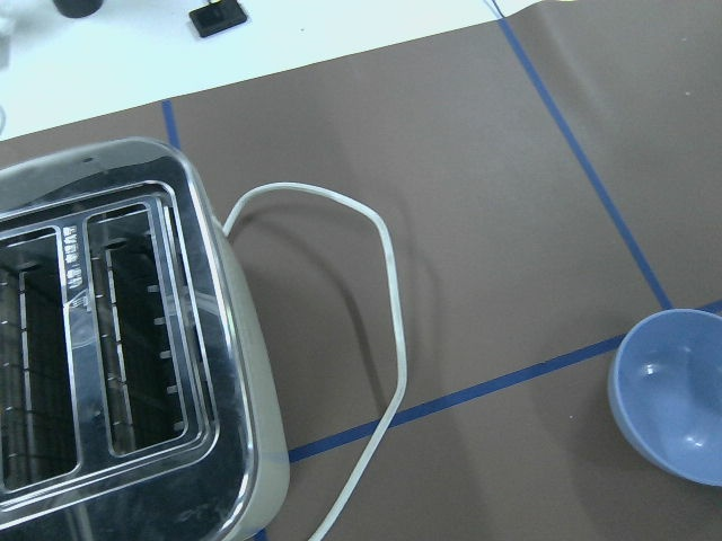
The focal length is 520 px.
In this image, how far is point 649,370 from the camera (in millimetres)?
457

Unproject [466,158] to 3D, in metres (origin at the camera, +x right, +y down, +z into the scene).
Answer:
(0.111, -0.120, 0.549)

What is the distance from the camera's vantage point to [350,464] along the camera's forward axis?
1.398 feet

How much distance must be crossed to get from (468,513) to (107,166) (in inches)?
14.46

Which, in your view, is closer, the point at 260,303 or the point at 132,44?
the point at 260,303

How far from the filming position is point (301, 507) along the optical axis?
1.352 ft

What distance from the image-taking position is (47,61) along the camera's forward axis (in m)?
0.604

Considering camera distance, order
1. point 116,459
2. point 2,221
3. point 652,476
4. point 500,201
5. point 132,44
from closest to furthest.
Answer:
point 116,459 < point 2,221 < point 652,476 < point 500,201 < point 132,44

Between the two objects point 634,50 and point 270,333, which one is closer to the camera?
point 270,333

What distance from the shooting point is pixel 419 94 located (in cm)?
58.1

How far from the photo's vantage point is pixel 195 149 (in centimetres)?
54.5

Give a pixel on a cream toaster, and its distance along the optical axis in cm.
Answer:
[112, 348], 31.1 cm

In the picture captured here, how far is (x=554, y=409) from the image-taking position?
1.474 ft

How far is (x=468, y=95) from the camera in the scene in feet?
1.912

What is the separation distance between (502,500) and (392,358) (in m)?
0.144

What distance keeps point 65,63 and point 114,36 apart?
2.55 inches

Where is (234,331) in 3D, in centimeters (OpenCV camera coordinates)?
(-7.2, 3.3, 29.5)

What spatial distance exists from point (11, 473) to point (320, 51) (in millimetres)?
517
